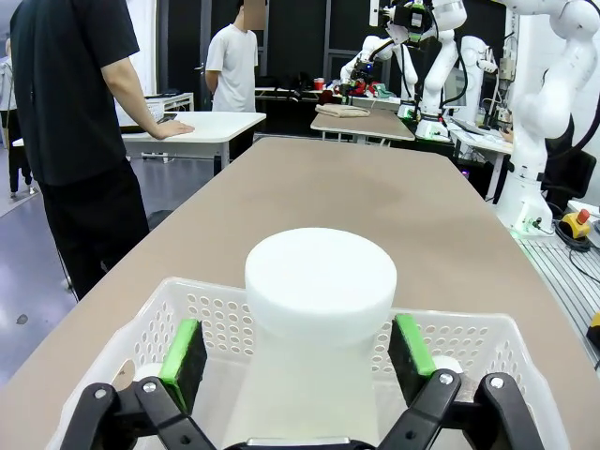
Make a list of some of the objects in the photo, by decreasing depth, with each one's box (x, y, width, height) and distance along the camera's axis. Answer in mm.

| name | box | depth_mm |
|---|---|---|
| white table | [255, 87, 68, 14] | 4224 |
| white table | [146, 93, 48, 19] | 3741 |
| beige folded cloth | [316, 104, 54, 14] | 2217 |
| black chair | [542, 151, 55, 62] | 2086 |
| white table | [310, 110, 105, 35] | 2039 |
| white table | [448, 126, 65, 74] | 1733 |
| white table | [123, 112, 143, 56] | 1098 |
| white plastic basket | [47, 278, 523, 172] | 240 |

